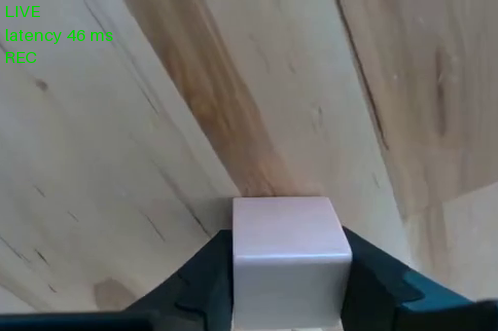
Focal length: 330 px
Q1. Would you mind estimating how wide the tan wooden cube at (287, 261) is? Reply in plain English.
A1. In reality, the tan wooden cube at (287, 261) is 0.029 m wide.

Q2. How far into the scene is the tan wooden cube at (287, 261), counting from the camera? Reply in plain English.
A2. Looking through the camera, the tan wooden cube at (287, 261) is about 0.083 m away.

